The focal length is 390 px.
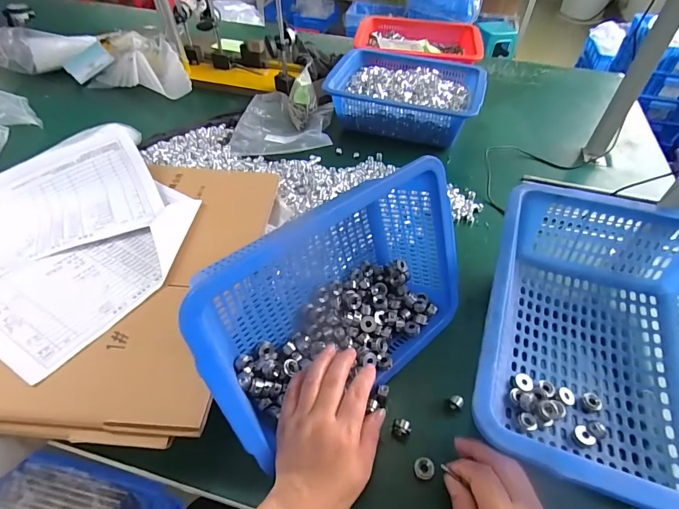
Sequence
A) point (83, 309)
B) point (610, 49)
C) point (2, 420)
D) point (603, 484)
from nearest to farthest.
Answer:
point (603, 484) → point (2, 420) → point (83, 309) → point (610, 49)

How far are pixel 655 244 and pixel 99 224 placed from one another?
0.735 m

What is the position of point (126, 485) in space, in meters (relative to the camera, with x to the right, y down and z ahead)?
(-0.369, 0.403, 0.691)

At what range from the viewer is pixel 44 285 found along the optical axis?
1.513ft

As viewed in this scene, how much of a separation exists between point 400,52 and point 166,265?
78.5cm

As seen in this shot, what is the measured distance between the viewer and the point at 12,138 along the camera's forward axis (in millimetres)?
760

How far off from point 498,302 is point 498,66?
0.959m

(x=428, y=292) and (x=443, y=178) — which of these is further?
(x=428, y=292)

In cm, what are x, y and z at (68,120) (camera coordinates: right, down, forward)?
(-58.8, -29.2, 86.8)

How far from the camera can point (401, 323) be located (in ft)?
1.600

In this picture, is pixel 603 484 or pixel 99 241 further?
pixel 99 241

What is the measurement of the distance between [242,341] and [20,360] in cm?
21.1

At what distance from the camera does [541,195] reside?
51.0cm

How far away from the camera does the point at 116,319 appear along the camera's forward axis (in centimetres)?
43.8

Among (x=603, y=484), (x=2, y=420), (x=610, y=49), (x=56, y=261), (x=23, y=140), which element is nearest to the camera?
(x=603, y=484)

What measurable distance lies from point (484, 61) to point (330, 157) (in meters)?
0.678

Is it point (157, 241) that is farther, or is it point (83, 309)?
point (157, 241)

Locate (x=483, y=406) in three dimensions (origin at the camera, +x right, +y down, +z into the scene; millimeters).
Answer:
(125, 131, 334)

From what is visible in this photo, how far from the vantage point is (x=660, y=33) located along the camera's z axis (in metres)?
0.651

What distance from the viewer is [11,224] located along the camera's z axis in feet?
1.769

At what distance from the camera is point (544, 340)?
498 millimetres

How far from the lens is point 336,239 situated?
482mm

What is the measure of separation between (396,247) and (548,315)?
226 millimetres
